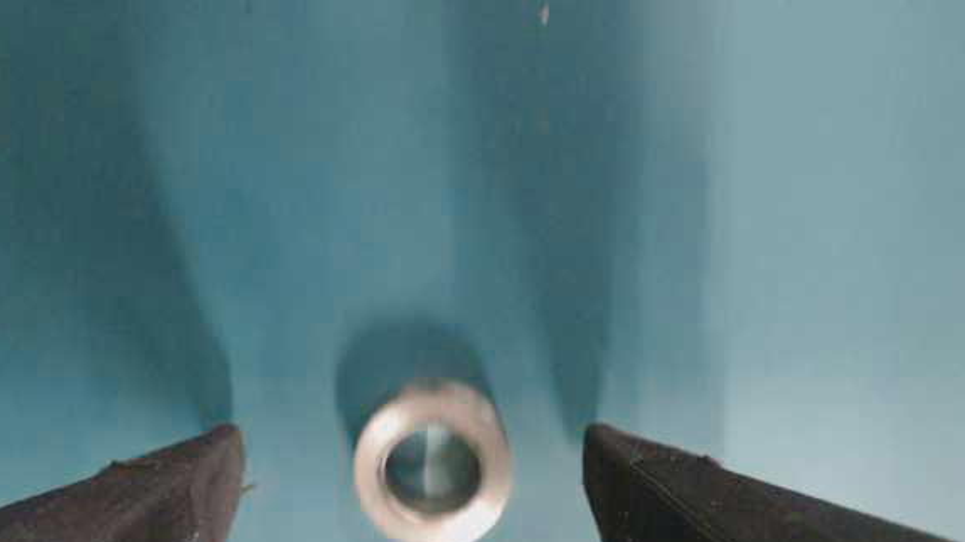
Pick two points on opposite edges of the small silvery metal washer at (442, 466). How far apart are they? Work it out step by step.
True size ≈ 2.0 cm
Edges: (354, 466), (511, 466)
Size in the image = 511 − 354 = 157 px
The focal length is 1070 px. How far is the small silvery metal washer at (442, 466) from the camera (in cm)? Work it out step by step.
Distance = focal length × true size ÷ size in the image = 1070 × 2.0 ÷ 157 = 13.6 cm
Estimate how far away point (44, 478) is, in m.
0.148
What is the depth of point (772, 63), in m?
0.139
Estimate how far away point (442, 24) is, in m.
0.138
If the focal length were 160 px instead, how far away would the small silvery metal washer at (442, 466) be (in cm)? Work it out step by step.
Distance = focal length × true size ÷ size in the image = 160 × 2.0 ÷ 157 = 2.0 cm
